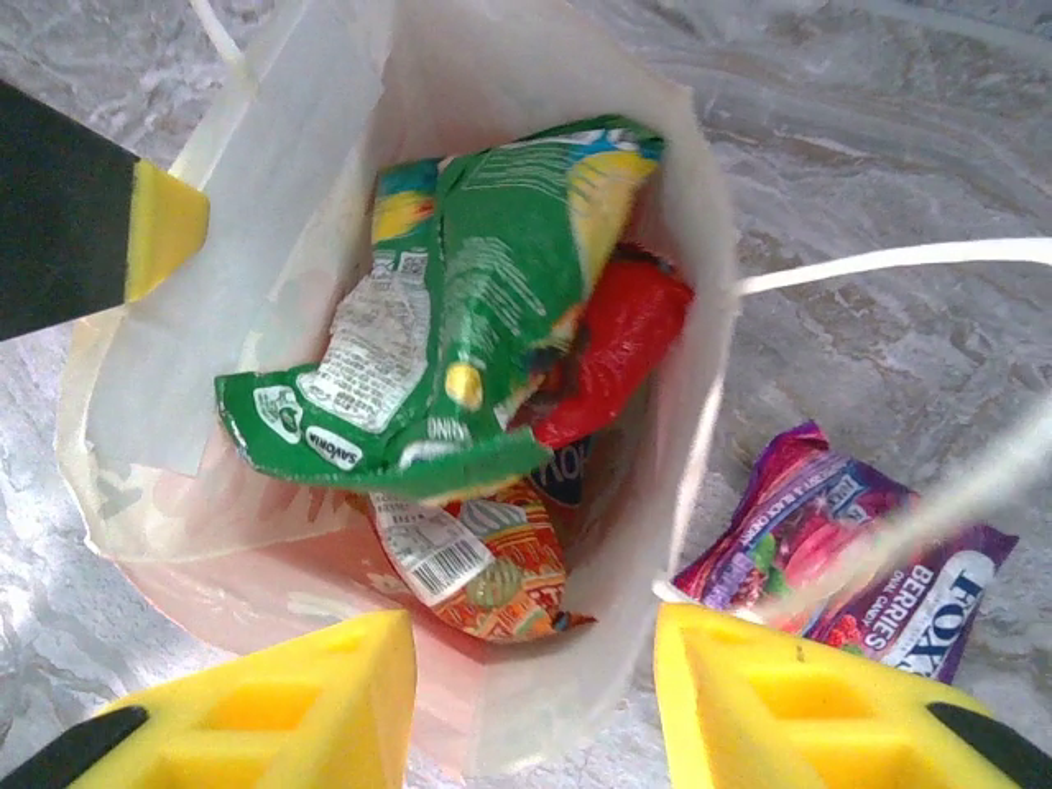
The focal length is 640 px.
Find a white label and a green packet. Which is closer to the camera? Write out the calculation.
White label: at (436, 551), depth ≈ 22.3 cm
Green packet: at (516, 242), depth ≈ 18.7 cm
Depths: 18.7 < 22.3
Closer to the camera: green packet
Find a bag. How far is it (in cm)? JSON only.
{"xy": [349, 89], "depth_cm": 21.7}
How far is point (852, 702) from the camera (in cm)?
6.7
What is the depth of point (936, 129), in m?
0.431
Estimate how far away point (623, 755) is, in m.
0.381
